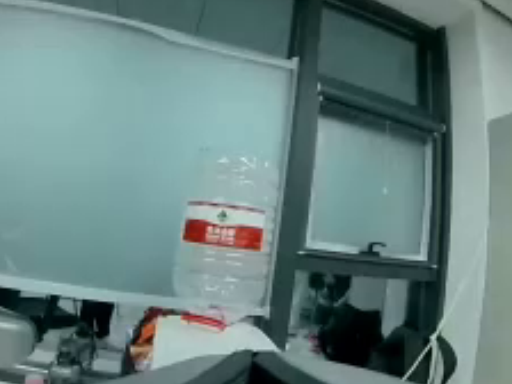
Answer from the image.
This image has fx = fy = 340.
(1) Width across the bottle at (220, 268), please.
Options: 21 centimeters | 10 centimeters
Solution: 21 centimeters
(2) Tell me the actual length of the bottle at (220, 268).
Options: 60 centimeters | 37 centimeters
Solution: 37 centimeters
